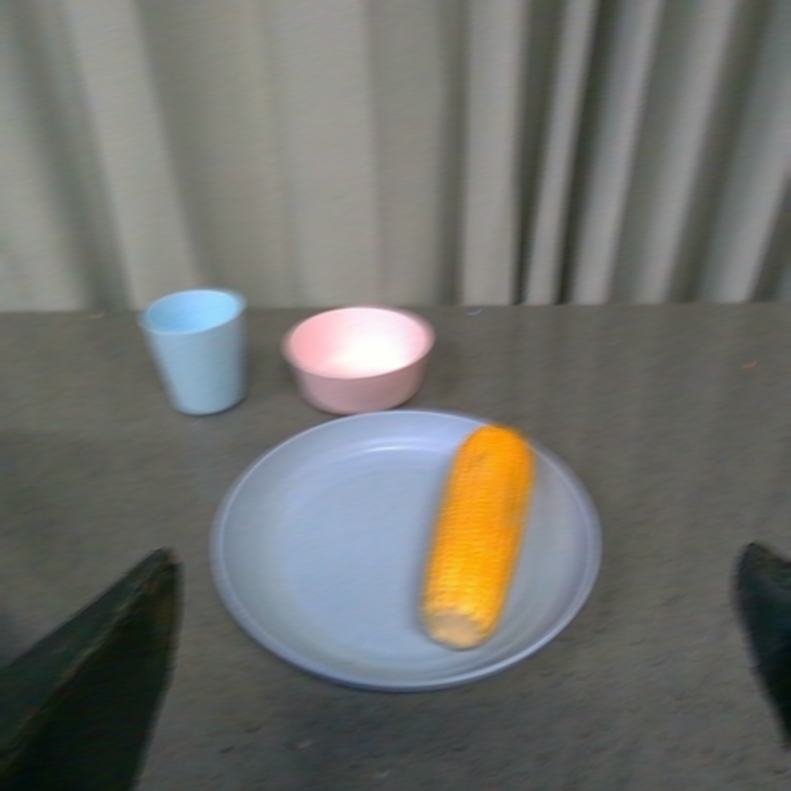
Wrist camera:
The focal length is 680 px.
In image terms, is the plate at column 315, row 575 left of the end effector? yes
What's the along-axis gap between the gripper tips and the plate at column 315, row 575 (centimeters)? 22.1 cm
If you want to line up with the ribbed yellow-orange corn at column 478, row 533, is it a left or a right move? right
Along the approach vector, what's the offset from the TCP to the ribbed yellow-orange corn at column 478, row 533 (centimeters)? 20.9 cm
